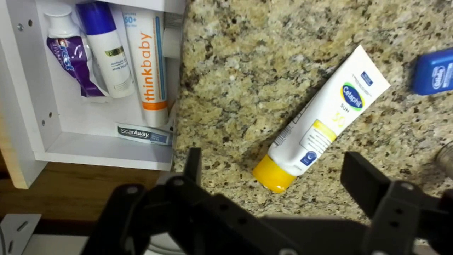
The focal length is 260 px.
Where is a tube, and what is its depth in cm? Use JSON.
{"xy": [357, 83], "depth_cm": 25.8}
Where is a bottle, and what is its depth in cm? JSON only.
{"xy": [96, 18], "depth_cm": 30.0}
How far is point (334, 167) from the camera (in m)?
0.333
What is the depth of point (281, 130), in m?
0.294
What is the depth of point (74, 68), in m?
0.334
